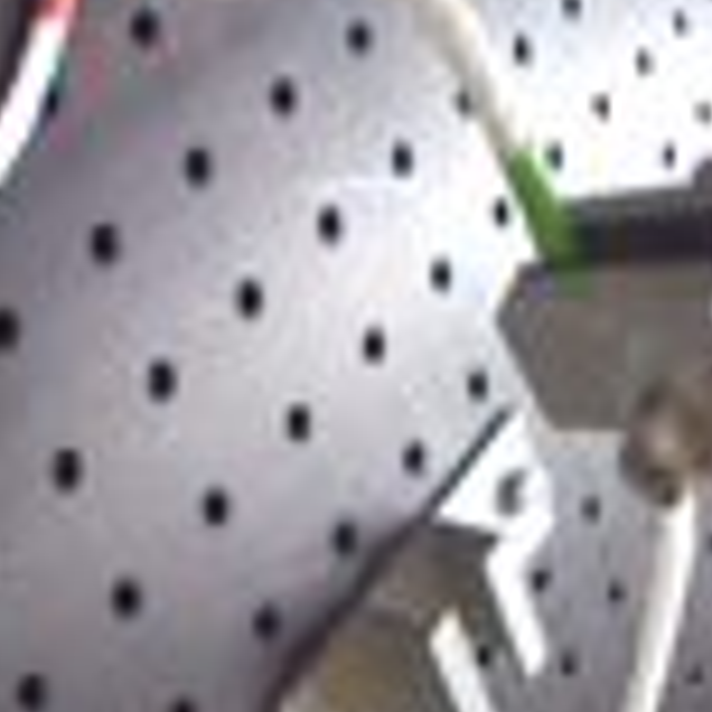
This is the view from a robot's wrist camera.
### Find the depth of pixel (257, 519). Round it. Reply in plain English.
Pixel (257, 519) appears at a camera distance of 22 centimeters.

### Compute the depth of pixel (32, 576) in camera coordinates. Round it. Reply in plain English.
Pixel (32, 576) is at a depth of 19 centimeters.

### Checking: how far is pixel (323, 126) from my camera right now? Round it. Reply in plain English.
Pixel (323, 126) is at a depth of 22 centimeters.

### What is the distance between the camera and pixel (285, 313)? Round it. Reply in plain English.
In this image, the depth of pixel (285, 313) is roughly 22 centimeters.

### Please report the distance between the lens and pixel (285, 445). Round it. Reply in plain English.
From where the picture was taken, pixel (285, 445) is about 22 centimeters away.

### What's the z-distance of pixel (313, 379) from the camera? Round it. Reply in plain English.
The camera sees pixel (313, 379) at a depth of 23 centimeters.

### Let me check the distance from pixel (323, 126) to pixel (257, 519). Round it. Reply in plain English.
Between pixel (323, 126) and pixel (257, 519), the distance is 7 centimeters.

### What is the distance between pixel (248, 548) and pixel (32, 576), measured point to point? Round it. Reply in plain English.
The actual distance between pixel (248, 548) and pixel (32, 576) is close to 5 centimeters.

